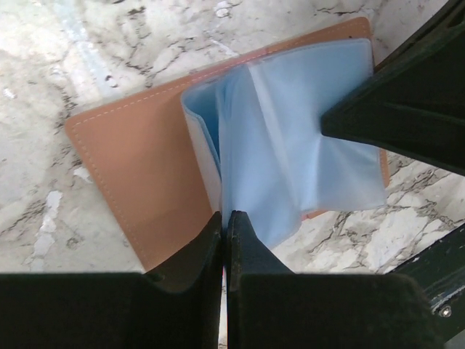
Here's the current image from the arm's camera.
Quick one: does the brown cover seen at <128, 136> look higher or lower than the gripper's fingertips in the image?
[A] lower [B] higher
B
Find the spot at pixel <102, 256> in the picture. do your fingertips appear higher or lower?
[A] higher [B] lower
A
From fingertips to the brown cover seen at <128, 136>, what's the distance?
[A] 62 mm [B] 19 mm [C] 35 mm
A
